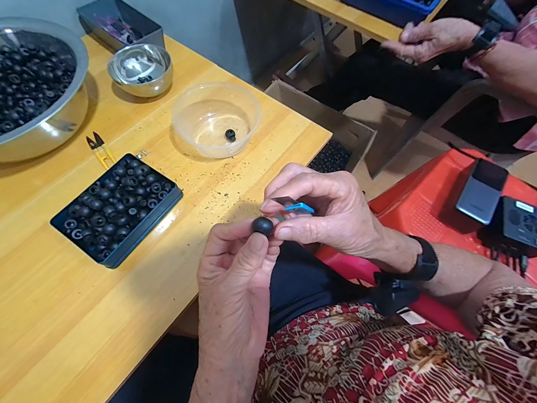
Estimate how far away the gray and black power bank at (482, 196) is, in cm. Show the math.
Edge pixels: (495, 164), (470, 217)
True size ≈ 10.0 cm
Size in pixels = √((495 - 470)² + (217 - 164)²) = 59 px
Focal length ≈ 240 px
Depth = focal length × true size / size in pixels = 240 × 10.0 / 59 = 40.7 cm
